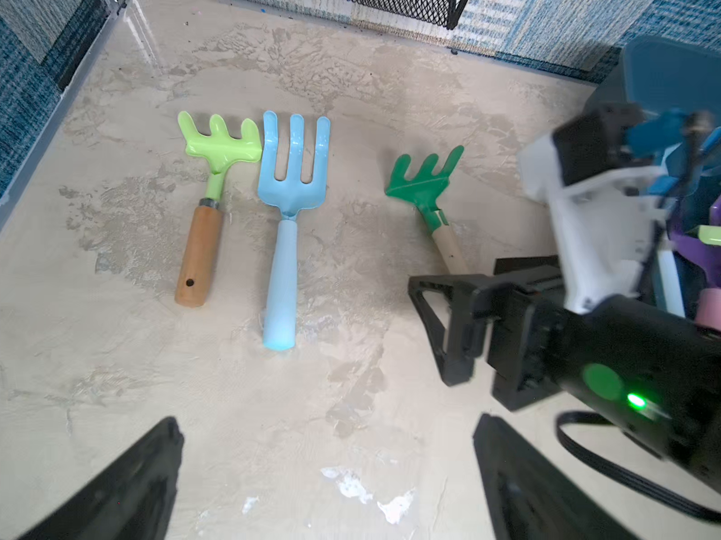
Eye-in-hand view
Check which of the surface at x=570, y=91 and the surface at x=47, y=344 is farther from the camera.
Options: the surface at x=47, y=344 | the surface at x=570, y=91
the surface at x=570, y=91
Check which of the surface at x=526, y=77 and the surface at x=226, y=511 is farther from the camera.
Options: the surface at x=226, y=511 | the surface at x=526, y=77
the surface at x=526, y=77
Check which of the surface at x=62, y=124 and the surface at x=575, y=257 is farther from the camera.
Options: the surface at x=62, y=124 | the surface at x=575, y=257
the surface at x=62, y=124
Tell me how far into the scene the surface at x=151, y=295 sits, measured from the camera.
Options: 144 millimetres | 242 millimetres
242 millimetres
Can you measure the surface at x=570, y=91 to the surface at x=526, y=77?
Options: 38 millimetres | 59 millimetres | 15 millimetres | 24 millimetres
59 millimetres
